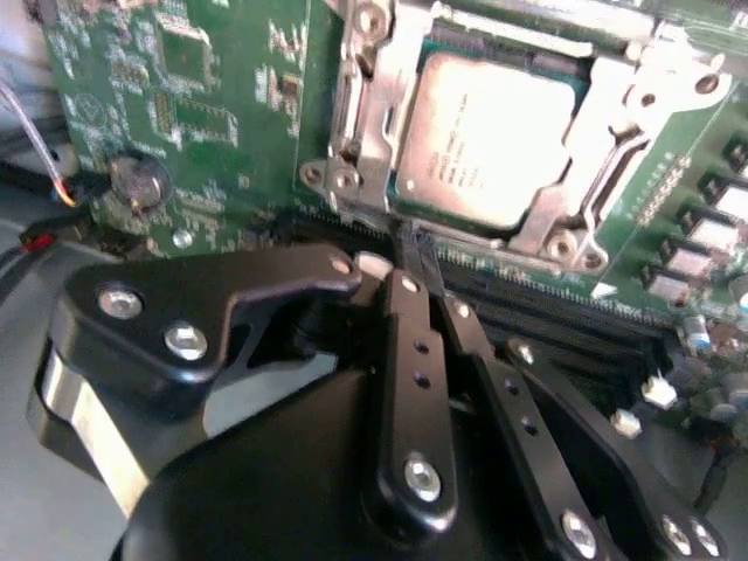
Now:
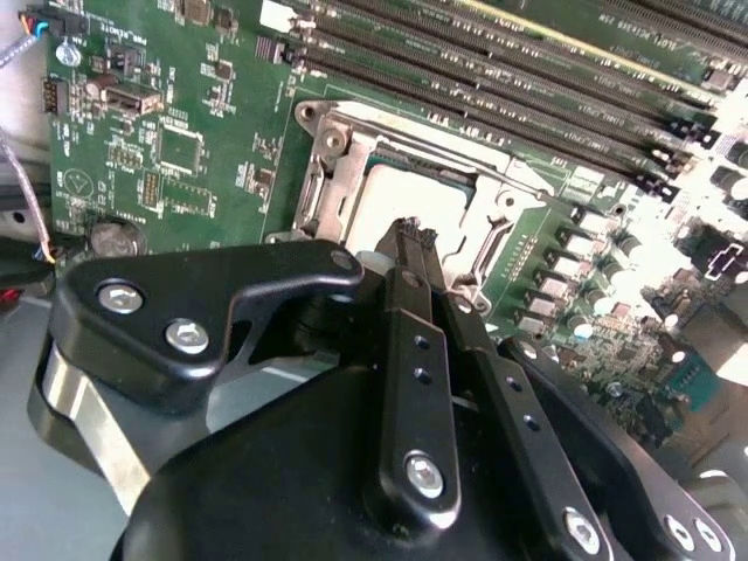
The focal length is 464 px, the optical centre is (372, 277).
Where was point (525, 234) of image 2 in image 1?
[670, 152]
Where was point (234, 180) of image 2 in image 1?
[254, 94]
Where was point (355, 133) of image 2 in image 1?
[401, 6]
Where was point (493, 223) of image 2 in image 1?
[618, 137]
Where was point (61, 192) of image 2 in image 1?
[76, 122]
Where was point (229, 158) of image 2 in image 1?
[244, 63]
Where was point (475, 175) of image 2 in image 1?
[590, 60]
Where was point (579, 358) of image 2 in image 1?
[741, 335]
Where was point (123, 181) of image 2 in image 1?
[133, 105]
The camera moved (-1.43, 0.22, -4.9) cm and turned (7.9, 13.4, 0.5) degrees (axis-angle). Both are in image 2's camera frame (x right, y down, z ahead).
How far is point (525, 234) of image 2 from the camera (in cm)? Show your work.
In image 1: (670, 152)
Lens distortion: small
Corrected for the turn = (670, 152) rotated by (-7.9, -13.4, -0.5) degrees = (529, 227)
Shift in y = 227 − 234 = -7 px, too small to triangulate
Estimated depth ≈ 18.9 cm
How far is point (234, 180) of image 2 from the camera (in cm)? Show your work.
In image 1: (254, 94)
Lens distortion: small
Corrected for the turn = (254, 94) rotated by (-7.9, -13.4, -0.5) degrees = (136, 153)
Shift in x = 136 − 234 = -98 px
Pixels from centre = 136 − 372 = -236 px
Depth = (focal length × move right − pixels from centre × move ahead) ÷ shift = (464 × (-1.43) − (-236) × (-4.9)) ÷ (-98) = (-663.52 − 1156.4) ÷ (-98) = -1819.92 ÷ (-98) = 18.6 cm
